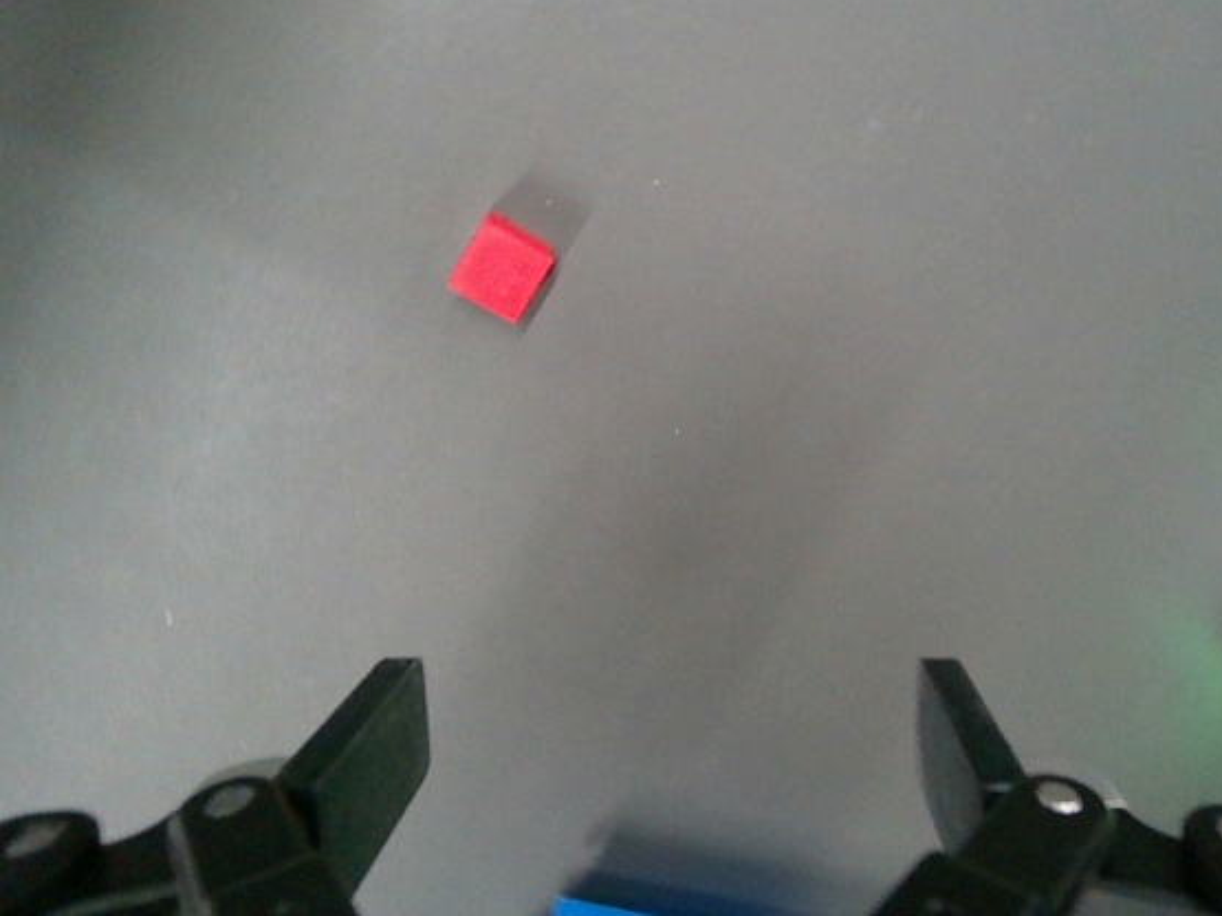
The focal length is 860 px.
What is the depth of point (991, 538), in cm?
51.8
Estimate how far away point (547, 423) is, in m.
0.447
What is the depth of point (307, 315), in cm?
40.9
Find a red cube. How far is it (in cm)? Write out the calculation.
Pixel: (500, 271)
Endpoints: (481, 305), (525, 229)
Span in the image = √((525 - 481)² + (305 - 229)²) = 88 px
Actual span ≈ 4.1 cm
Depth = focal length × actual span / span in the image = 860 × 4.1 / 88 = 40.1 cm
